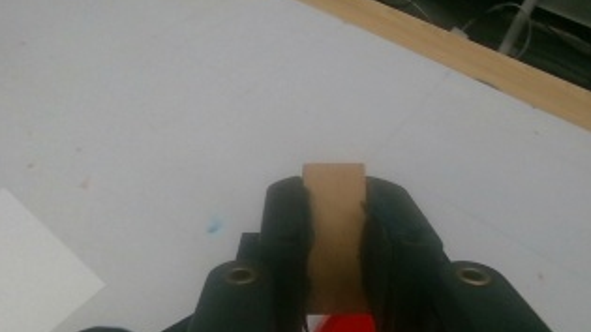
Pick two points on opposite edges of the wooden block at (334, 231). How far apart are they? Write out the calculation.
Real span ≈ 3.4 cm
Opposite edges: (334, 163), (336, 311)
Span in the image = √((336 - 334)² + (311 - 163)²) = 148 px
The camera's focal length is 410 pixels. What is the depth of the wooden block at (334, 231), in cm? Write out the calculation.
Depth = focal length × real span / span in the image = 410 × 3.4 / 148 = 9.4 cm
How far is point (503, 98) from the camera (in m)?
0.359
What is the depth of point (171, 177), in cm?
28.0
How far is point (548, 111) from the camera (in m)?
0.358
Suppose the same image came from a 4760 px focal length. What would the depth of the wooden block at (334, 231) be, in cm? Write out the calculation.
Depth = focal length × real span / span in the image = 4760 × 3.4 / 148 = 109.4 cm
